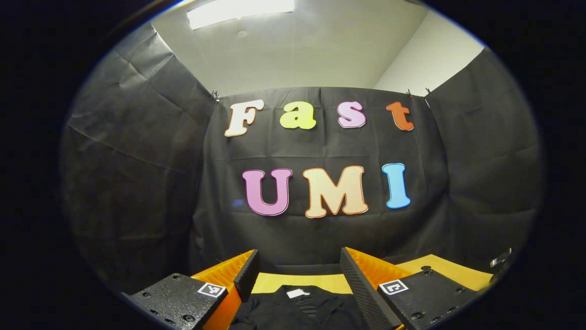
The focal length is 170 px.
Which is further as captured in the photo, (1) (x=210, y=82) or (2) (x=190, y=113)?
(1) (x=210, y=82)

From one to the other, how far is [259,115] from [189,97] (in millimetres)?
521

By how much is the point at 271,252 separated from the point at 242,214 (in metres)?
0.301

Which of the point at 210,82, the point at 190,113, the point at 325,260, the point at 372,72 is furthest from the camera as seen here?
the point at 210,82

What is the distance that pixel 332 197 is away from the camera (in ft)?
2.592

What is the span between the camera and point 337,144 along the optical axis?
87.7 centimetres

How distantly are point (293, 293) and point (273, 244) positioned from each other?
1.270ft

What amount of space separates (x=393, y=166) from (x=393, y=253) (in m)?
0.562

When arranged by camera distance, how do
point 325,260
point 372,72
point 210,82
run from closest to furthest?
point 325,260
point 372,72
point 210,82

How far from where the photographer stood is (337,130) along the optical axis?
0.903m

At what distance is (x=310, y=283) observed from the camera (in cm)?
48.8

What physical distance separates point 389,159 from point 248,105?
1033 mm

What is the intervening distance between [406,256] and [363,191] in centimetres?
52.5

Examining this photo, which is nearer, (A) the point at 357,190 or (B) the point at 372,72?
(A) the point at 357,190

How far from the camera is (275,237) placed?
0.789m

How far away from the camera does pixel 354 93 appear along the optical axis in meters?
0.959

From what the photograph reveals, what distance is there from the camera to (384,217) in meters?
0.702

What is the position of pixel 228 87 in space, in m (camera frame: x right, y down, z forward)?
(-1.094, -1.492, 2.293)

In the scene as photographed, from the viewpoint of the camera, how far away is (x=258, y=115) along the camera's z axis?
104.4 centimetres

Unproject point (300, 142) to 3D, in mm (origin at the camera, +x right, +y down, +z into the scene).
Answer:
(44, -150, 928)

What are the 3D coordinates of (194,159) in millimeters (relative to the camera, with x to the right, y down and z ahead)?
(-647, -47, 915)

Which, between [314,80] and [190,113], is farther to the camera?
[314,80]

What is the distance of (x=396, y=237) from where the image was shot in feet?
2.129
